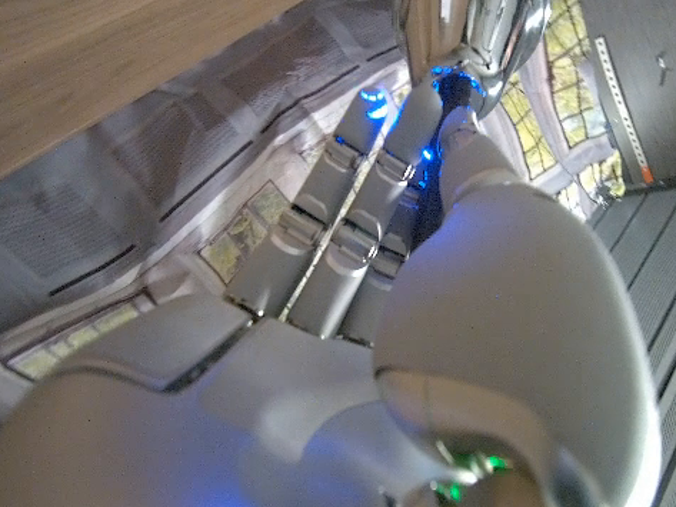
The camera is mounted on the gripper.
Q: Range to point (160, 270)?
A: about 0.550 m
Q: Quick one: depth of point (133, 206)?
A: about 0.548 m
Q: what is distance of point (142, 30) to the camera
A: about 0.438 m
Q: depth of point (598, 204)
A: about 0.895 m
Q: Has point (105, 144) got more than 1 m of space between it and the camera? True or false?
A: false
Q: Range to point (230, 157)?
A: about 0.557 m
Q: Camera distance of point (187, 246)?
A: about 0.555 m
